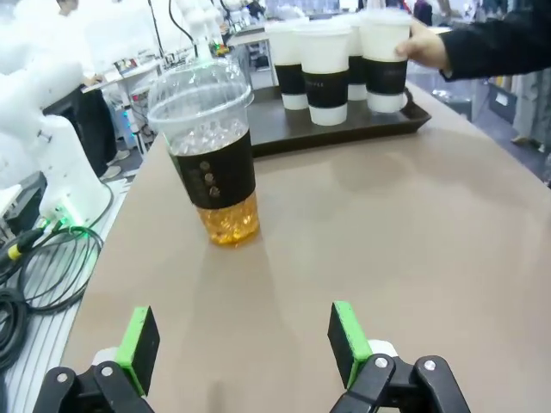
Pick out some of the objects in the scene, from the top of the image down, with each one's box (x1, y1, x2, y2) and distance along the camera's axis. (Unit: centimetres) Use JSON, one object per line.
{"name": "clear plastic cup", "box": [148, 59, 259, 244], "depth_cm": 22.8}
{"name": "dark brown tray", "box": [248, 87, 430, 157], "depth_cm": 52.5}

